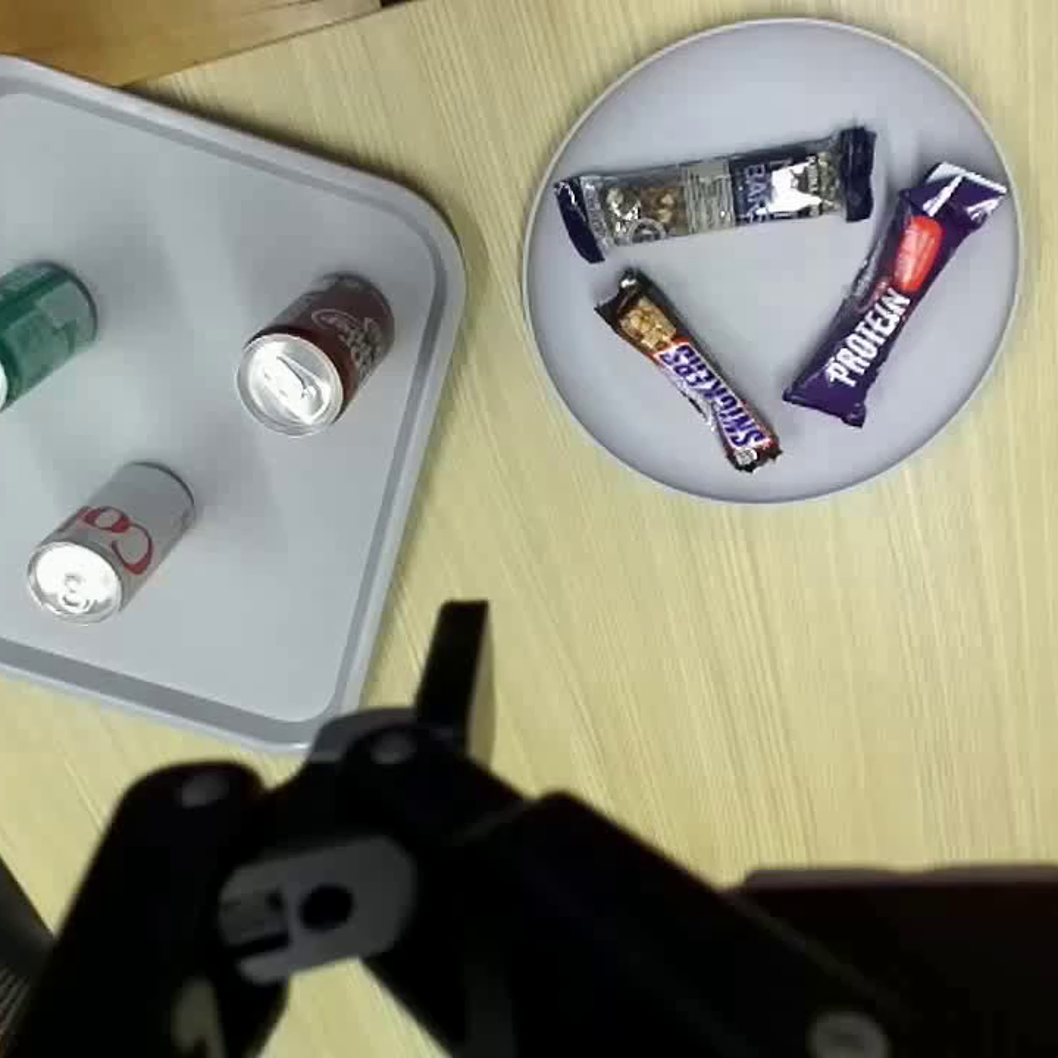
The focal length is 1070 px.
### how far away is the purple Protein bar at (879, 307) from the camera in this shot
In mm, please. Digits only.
562

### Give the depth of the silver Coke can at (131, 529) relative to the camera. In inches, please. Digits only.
23.8

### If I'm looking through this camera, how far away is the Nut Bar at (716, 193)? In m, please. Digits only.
0.551

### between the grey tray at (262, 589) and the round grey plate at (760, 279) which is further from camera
grey tray

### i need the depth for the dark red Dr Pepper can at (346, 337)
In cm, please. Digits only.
54.4

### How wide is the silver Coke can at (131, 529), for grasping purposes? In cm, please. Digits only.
5.2

